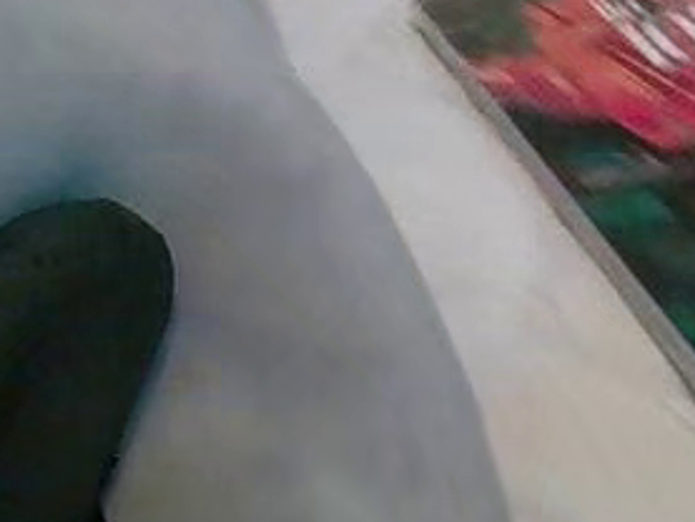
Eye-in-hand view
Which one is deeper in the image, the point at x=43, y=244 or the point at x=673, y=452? point at x=673, y=452
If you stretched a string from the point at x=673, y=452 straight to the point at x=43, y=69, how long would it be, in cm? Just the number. 19.6
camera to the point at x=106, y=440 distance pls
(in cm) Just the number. 8.7
